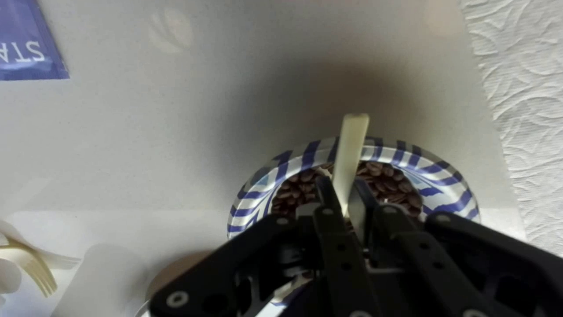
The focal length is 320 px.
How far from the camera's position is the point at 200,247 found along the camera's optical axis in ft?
0.84

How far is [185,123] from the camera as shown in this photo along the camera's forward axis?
0.20 metres

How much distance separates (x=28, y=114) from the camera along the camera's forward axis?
0.668 feet

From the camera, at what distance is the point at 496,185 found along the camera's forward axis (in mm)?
204

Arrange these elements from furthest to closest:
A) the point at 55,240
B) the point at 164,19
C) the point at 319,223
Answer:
the point at 55,240 > the point at 164,19 > the point at 319,223

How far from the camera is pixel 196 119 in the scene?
19.7 centimetres

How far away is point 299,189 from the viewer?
20.1 cm

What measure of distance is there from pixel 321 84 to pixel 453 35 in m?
0.07

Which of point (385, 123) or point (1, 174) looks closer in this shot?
point (385, 123)

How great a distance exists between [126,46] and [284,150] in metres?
0.11

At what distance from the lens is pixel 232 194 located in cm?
22.6

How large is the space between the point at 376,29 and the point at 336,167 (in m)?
0.07

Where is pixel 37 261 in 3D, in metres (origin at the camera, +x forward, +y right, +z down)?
(0.275, -0.210, 0.086)

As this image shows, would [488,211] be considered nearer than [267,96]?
No

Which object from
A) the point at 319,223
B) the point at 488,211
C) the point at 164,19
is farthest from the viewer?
the point at 488,211

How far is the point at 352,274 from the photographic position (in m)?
0.09

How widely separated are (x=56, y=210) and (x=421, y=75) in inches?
10.65

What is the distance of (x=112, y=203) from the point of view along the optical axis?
0.24 m

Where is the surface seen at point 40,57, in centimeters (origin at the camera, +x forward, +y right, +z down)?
(18.2, -13.7, -5.8)

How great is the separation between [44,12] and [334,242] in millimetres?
188

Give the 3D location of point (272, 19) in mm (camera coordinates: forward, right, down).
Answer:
(163, -6, -72)

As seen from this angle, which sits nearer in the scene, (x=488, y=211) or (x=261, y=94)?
(x=261, y=94)

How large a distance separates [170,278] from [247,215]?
0.13 metres
